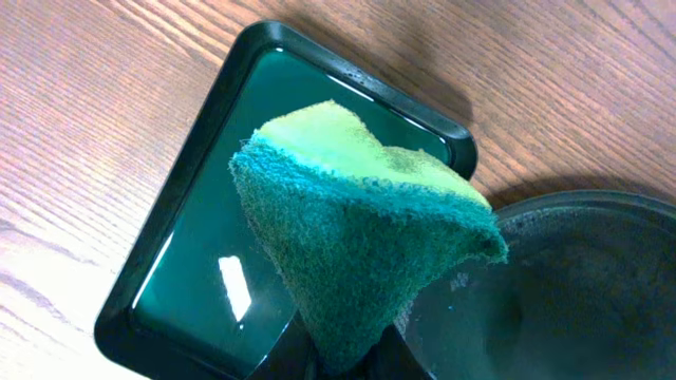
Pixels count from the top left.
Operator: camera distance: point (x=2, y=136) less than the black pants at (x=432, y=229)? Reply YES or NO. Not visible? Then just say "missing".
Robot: missing
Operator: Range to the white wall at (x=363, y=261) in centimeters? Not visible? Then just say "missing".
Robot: missing
Operator: Point (x=75, y=151) is it farther from camera than the folded green sponge at (x=359, y=232)? Reply YES or NO. Not visible? Then just say "missing".
Robot: YES
